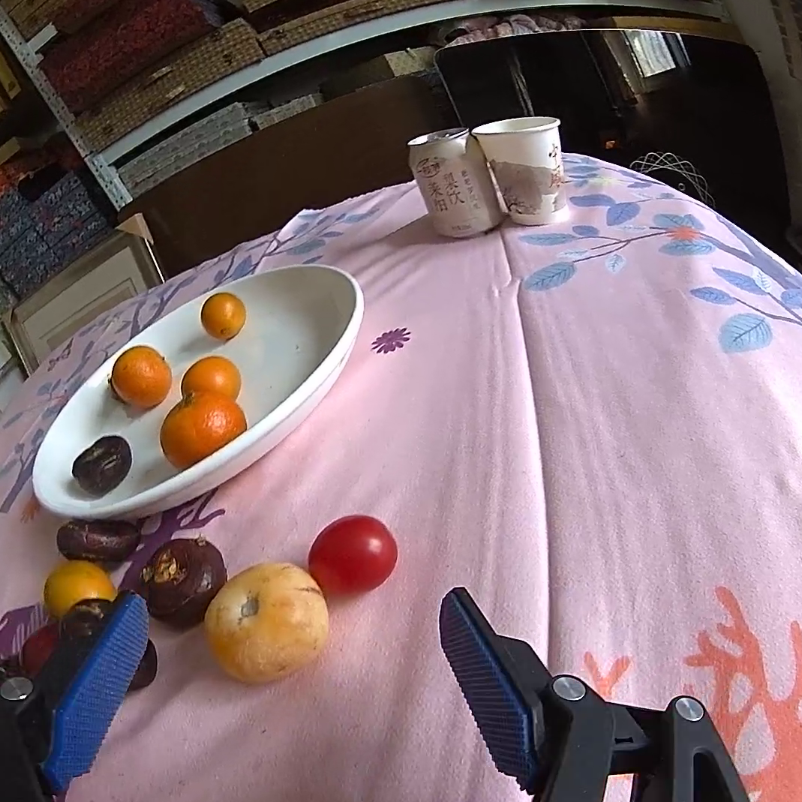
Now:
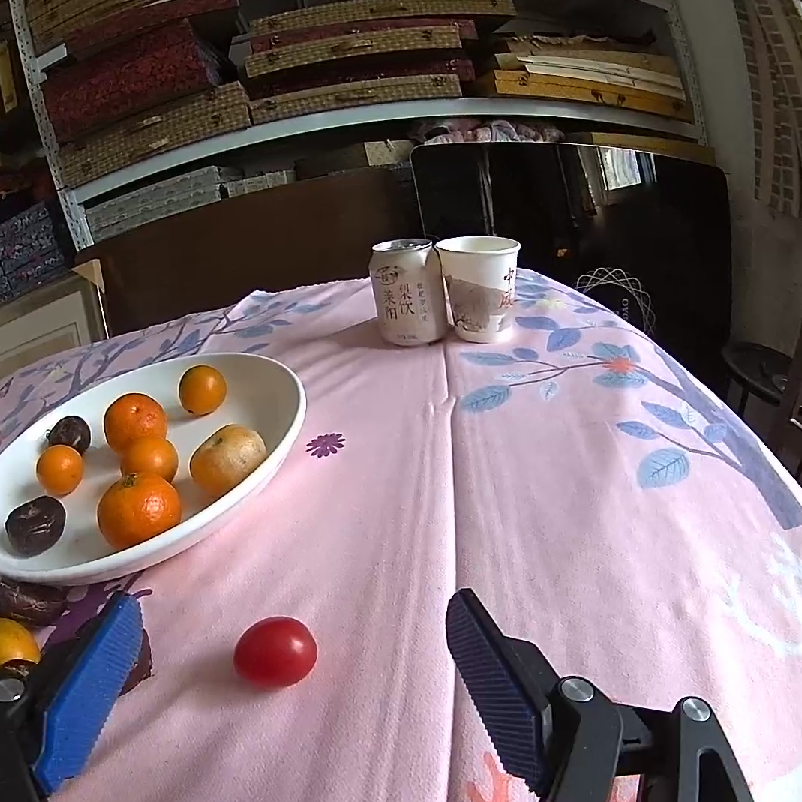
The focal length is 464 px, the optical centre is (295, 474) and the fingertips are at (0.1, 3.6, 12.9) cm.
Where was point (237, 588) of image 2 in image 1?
[311, 493]
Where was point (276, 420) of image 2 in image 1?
[335, 322]
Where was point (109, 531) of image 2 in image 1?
[174, 454]
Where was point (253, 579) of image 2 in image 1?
[327, 482]
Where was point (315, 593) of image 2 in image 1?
[393, 488]
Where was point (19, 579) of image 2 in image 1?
[87, 518]
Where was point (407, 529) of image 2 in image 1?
[484, 411]
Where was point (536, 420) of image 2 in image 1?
[605, 292]
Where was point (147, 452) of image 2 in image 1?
[206, 373]
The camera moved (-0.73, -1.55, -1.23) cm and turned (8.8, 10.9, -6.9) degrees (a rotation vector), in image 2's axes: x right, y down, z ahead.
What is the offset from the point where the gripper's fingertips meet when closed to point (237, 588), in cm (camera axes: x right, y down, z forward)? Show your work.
Match in image 1: (311, 493)
Lens distortion: too large to triangulate
Estimated depth ~ 21.9 cm
Right of the camera = (x - centre x) * depth / focal length = (237 - 295) * 21.9 / 464 = -2.7 cm
Down from the camera = (y - centre y) * depth / focal length = (588 - 474) * 21.9 / 464 = 5.4 cm
From the fingertips = (right, down, depth) - fingertips = (-2.7, 5.4, 21.9) - (0.1, 3.6, 12.9) = (-2.8, 1.8, 9.0) cm
Between the fingers? no
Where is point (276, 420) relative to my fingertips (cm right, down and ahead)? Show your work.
Match in image 1: (335, 322)
Lens distortion: too large to triangulate
Estimated depth ~ 30.5 cm
Right of the camera = (x - centre x) * depth / focal length = (276 - 295) * 30.5 / 464 = -1.2 cm
Down from the camera = (y - centre y) * depth / focal length = (420 - 474) * 30.5 / 464 = -3.5 cm
From the fingertips = (right, down, depth) - fingertips = (-1.2, -3.5, 30.5) - (0.1, 3.6, 12.9) = (-1.3, -7.1, 17.6) cm
Between the fingers? no
